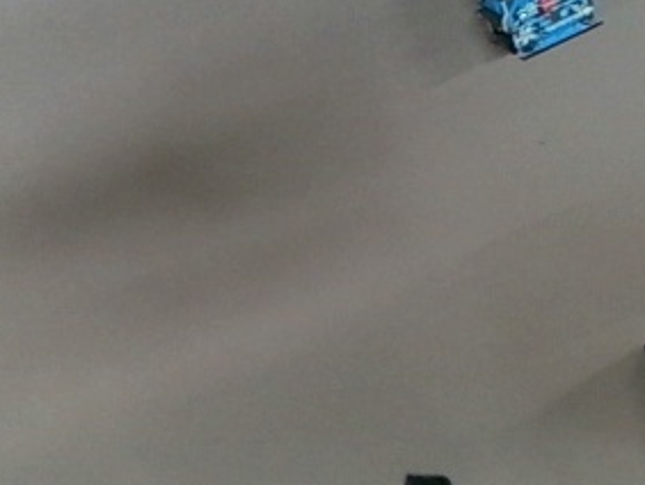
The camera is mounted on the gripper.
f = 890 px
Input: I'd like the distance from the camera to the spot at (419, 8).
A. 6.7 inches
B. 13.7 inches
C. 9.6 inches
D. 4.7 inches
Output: B.
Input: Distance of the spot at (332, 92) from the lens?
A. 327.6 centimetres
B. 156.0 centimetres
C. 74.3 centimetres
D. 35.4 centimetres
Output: D.
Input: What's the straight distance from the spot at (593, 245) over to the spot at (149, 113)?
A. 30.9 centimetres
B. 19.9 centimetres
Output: B.
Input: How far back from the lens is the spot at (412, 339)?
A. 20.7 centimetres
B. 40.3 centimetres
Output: B.
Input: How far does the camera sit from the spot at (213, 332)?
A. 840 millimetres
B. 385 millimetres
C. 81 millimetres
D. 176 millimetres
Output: B.
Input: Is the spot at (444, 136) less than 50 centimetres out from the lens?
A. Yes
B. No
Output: A.
